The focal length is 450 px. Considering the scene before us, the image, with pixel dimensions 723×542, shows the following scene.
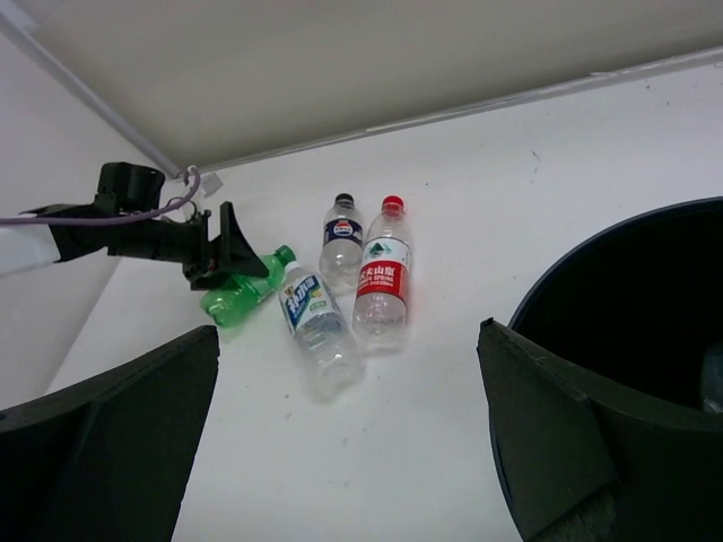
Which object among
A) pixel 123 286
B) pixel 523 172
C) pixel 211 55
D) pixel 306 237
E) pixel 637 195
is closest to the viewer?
pixel 637 195

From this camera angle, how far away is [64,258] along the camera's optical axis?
0.486m

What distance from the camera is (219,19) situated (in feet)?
2.459

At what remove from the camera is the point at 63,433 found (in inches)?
2.82

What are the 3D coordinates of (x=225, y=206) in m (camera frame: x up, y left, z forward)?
(0.096, 0.194, 0.626)

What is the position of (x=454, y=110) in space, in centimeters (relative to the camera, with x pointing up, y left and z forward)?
(28.2, -15.6, 76.3)

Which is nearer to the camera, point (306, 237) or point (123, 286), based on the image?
point (306, 237)

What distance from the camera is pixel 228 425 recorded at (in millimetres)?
592

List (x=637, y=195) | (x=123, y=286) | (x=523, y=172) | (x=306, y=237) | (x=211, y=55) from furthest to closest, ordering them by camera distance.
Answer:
(x=123, y=286), (x=211, y=55), (x=306, y=237), (x=523, y=172), (x=637, y=195)

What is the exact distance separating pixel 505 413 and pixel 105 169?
23.32 inches

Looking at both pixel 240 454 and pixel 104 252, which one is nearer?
pixel 240 454

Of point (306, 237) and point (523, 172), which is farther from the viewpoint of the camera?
point (306, 237)

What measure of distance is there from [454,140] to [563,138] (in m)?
0.164

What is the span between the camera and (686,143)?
1.772ft

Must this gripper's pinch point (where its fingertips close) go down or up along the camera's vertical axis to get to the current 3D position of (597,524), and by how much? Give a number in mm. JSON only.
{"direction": "down", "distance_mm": 23}

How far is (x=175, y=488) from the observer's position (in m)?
0.113

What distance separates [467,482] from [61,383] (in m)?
0.741

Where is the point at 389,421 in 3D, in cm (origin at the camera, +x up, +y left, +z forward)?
(-16.6, -2.9, 50.3)

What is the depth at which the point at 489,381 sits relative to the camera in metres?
0.135

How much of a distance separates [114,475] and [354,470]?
0.441 meters

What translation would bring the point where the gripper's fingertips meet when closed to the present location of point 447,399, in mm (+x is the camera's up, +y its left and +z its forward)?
(-118, -98, 340)

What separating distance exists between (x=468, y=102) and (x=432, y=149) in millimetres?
130

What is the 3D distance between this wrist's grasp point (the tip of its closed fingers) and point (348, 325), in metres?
0.448

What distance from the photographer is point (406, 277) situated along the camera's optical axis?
1.846 ft

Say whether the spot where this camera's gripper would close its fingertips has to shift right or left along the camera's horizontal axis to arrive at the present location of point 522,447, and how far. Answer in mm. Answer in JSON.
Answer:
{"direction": "right", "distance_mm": 44}

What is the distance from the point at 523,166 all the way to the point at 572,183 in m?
0.075

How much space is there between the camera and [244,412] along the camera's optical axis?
0.592 metres
